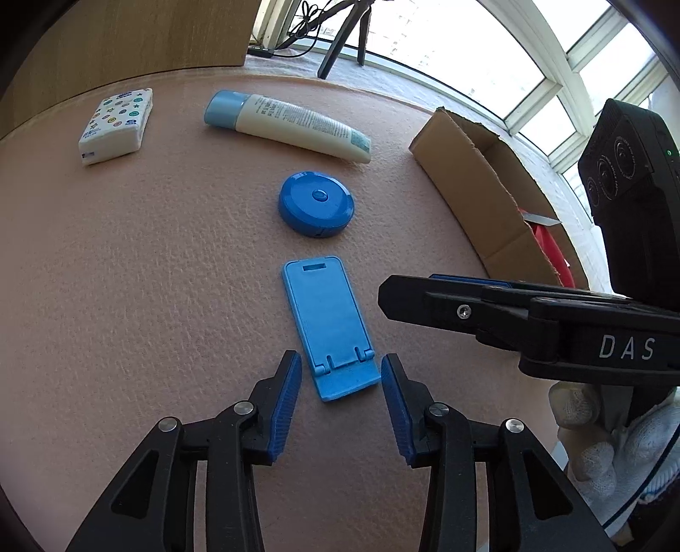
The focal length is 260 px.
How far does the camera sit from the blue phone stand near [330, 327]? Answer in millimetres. 136 mm.
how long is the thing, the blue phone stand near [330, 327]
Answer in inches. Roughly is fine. 3 in.
